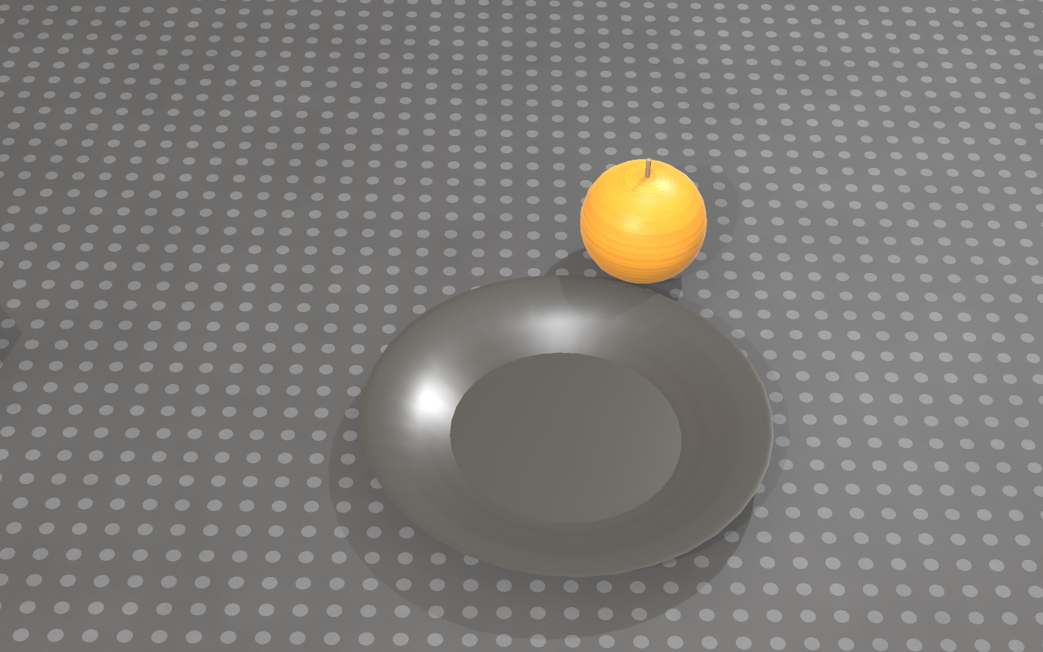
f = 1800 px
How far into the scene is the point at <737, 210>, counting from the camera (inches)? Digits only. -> 37.3
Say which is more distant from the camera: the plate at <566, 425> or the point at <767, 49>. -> point at <767, 49>
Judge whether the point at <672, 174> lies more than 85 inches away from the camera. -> no
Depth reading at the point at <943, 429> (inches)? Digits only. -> 33.0
